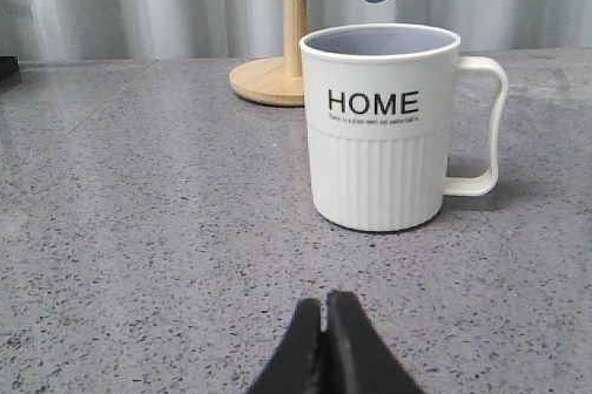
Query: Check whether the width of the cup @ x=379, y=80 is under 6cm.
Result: no
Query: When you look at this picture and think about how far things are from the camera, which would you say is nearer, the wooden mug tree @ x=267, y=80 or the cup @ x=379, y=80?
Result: cup
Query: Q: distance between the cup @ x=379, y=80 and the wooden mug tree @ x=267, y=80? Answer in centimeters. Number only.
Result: 29.0
